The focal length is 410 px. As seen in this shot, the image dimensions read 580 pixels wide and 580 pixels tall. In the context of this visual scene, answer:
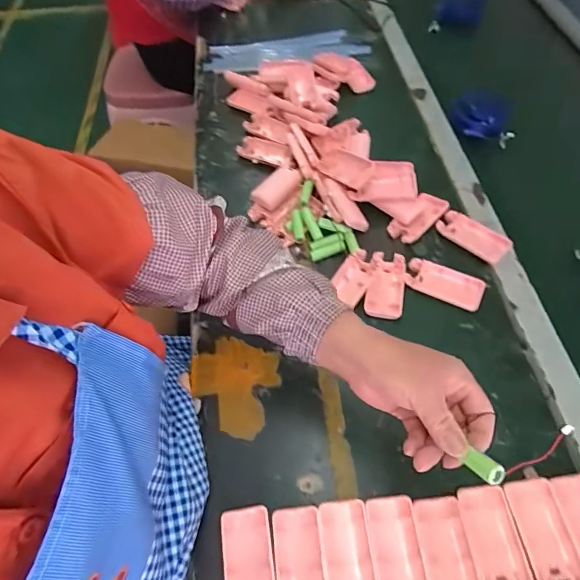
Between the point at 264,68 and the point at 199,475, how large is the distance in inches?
29.50

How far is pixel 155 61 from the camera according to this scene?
1.188 m

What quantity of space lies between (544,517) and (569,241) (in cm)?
62.0

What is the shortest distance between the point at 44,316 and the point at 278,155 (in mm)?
529

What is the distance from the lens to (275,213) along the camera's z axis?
61.0cm

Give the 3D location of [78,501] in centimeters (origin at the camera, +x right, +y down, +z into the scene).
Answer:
(-11.0, 11.0, 21.6)

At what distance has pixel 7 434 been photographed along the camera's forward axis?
0.633 ft

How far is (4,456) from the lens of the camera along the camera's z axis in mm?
192

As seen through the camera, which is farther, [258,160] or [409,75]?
[409,75]

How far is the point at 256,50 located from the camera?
867 millimetres

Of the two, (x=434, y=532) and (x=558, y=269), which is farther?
(x=558, y=269)

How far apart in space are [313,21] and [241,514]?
40.41 inches

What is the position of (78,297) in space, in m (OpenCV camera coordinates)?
(-0.120, 0.004, 0.235)

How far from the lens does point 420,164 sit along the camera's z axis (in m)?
0.703

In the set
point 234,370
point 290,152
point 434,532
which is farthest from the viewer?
point 290,152

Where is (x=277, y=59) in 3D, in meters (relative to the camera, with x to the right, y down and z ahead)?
(-0.026, -0.477, 0.855)

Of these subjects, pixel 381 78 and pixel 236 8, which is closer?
pixel 381 78

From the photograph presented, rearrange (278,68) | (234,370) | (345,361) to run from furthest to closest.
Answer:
(278,68) > (234,370) > (345,361)

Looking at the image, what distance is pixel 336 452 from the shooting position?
445mm

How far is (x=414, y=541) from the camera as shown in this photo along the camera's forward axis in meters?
0.382

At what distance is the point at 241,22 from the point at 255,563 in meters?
1.102

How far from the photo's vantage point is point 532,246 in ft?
2.847

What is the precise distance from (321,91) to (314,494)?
2.093 ft
